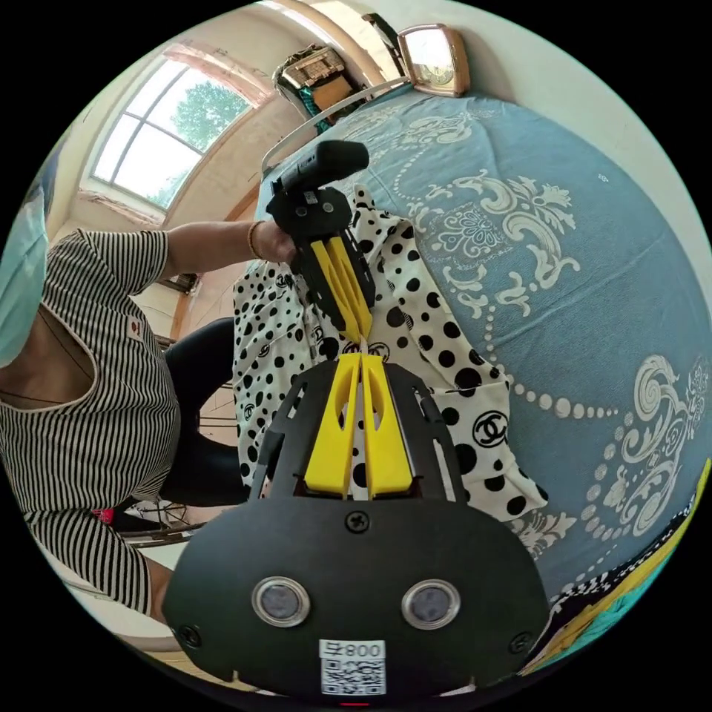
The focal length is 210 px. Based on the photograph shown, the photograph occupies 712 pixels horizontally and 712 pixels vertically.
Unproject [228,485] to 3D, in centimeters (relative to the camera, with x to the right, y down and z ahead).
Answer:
(-37.9, 35.3, 47.1)

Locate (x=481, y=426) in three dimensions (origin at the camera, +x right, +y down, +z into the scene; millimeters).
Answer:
(158, 81, 232)

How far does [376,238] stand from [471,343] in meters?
0.286

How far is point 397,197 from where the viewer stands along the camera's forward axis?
1.376 feet

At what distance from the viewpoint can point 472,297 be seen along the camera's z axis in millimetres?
302

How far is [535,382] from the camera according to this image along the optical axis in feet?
0.764

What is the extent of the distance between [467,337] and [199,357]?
78.3 cm

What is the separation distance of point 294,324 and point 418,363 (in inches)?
11.59

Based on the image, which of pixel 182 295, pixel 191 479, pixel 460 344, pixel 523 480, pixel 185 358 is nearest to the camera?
pixel 523 480

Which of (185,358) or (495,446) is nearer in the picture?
(495,446)

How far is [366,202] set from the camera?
38.1cm

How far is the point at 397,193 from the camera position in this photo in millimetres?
421

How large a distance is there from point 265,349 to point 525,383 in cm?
53.6

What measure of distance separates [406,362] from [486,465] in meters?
0.194

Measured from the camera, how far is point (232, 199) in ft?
9.589

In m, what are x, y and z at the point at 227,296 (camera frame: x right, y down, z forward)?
(-1.887, -0.963, 2.554)

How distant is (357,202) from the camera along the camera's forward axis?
379 mm

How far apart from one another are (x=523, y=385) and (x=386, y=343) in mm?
230

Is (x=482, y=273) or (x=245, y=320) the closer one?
(x=482, y=273)

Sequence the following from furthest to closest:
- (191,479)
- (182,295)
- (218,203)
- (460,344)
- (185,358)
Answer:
(182,295), (218,203), (185,358), (191,479), (460,344)

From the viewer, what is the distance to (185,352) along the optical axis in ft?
1.938

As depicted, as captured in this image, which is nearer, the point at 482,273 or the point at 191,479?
the point at 482,273

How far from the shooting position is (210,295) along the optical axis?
3.025m
